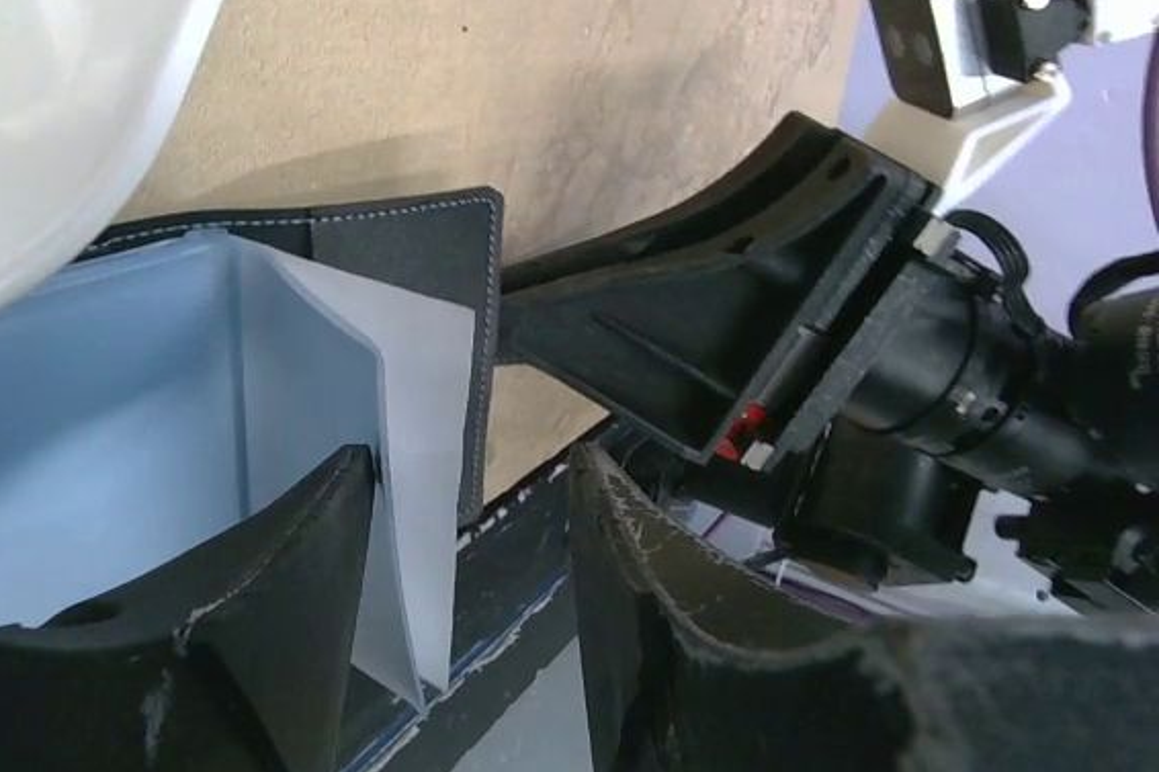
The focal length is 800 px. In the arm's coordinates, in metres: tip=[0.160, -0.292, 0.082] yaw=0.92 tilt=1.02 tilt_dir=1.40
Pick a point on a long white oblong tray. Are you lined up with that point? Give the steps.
Long white oblong tray: pixel (33, 7)
Spot straight below the gripper: (414, 438)
Gap right in the image ≈ -0.053 m
Gap up in the image ≈ 0.079 m
Image right, in the arm's axes = (cos(yaw), sin(yaw)) = (cos(0.92), sin(0.92)) = (0.606, 0.796)
Image up, in the arm's axes = (-sin(yaw), cos(yaw)) = (-0.796, 0.606)
Move = gap right · image right + gap up · image up = -0.053 · (0.606, 0.796) + 0.079 · (-0.796, 0.606) = (-0.095, 0.006) m
Goal = tip + move = (0.160, -0.292) + (-0.095, 0.006) = (0.065, -0.286) m
Distance to move = √((-0.095)² + 0.006²) = 0.095 m
Lined up (within 0.02 m)? 0.095 ≥ 0.02, so no
